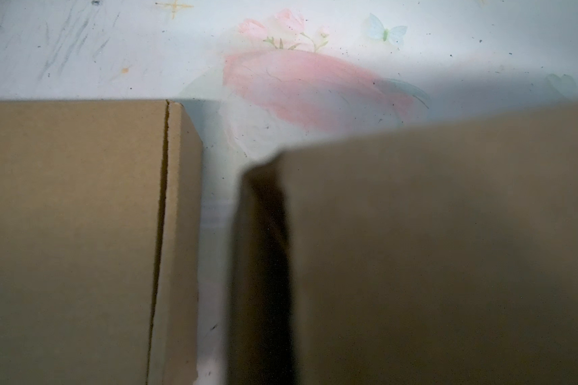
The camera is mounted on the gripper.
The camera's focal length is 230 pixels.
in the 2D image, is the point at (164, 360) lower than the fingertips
Yes
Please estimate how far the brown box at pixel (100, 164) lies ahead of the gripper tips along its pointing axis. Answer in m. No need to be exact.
0.05 m
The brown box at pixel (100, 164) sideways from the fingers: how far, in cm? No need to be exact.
Left: 11 cm
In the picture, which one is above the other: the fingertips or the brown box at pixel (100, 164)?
The brown box at pixel (100, 164)
